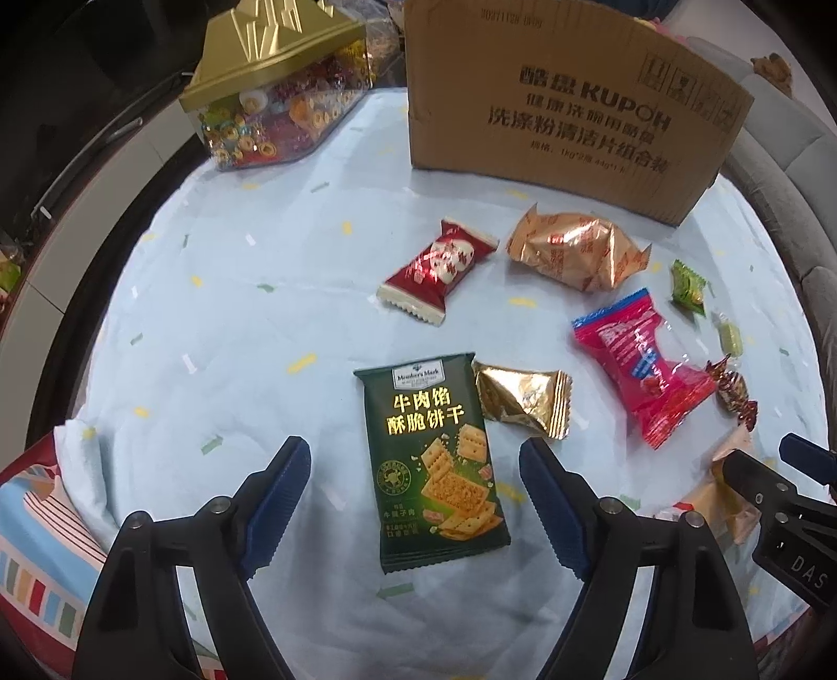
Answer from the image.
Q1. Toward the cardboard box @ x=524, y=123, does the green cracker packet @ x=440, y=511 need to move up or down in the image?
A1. Up

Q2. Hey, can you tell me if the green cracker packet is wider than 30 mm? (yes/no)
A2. Yes

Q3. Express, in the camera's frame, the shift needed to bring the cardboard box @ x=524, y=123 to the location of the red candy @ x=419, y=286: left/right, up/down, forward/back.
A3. 67 mm left; 114 mm down; 5 mm back

